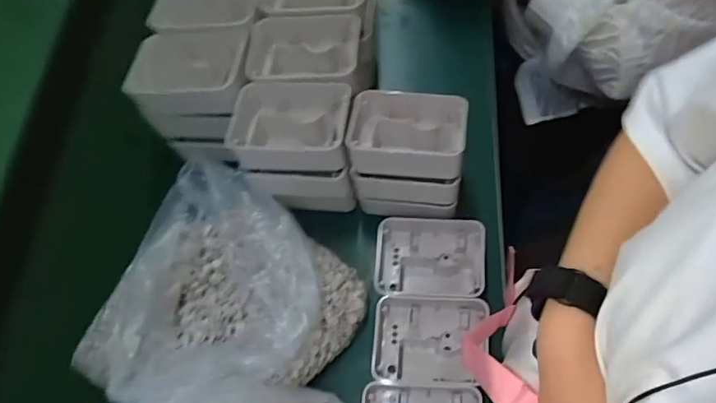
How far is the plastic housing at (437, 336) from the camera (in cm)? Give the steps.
Edge pixels: (376, 312), (488, 312)
Physical size ≈ 13.0 cm
Size in pixels = 488 − 376 = 112 px
Focal length ≈ 490 px
Depth = focal length × physical size ÷ size in pixels = 490 × 13.0 ÷ 112 = 56.9 cm
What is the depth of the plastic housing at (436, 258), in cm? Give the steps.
Edge pixels: (376, 258), (485, 258)
Physical size ≈ 13.6 cm
Size in pixels = 485 − 376 = 109 px
Depth = focal length × physical size ÷ size in pixels = 490 × 13.6 ÷ 109 = 61.1 cm
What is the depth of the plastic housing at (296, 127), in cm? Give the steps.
Edge pixels: (228, 126), (347, 125)
Physical size ≈ 13.7 cm
Size in pixels = √((347 − 228)² + (126 − 125)²) = 119 px
Depth = focal length × physical size ÷ size in pixels = 490 × 13.7 ÷ 119 = 56.4 cm
